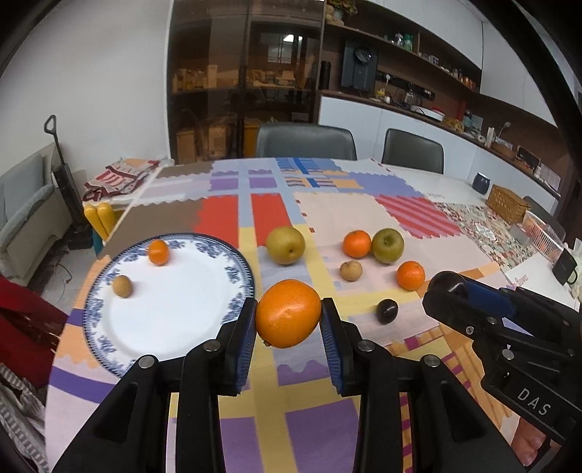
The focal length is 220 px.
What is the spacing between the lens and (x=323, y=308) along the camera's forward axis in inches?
4.44

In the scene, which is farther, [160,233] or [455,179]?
[455,179]

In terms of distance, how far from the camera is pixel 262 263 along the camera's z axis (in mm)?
291

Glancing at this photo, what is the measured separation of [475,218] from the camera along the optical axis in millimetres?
501

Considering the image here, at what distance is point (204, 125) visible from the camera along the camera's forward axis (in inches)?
45.38

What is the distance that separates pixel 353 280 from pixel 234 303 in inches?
5.77

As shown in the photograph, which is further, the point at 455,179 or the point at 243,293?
the point at 455,179

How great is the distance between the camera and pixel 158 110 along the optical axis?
3.717ft

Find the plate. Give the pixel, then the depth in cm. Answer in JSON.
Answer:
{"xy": [174, 309], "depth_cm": 21.5}

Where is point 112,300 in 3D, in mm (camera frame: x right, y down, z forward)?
(-216, 65, 206)

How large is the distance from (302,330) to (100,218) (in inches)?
50.20

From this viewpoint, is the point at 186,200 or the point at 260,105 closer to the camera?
the point at 186,200

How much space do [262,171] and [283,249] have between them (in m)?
0.361

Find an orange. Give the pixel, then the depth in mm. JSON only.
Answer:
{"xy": [288, 313], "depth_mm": 105}

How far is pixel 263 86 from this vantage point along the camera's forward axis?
3.300 ft

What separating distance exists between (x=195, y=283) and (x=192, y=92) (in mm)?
1218

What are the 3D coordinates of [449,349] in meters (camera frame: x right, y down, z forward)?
(0.192, 0.121, 0.195)

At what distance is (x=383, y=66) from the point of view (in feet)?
3.939

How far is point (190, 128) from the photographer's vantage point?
3.694 ft
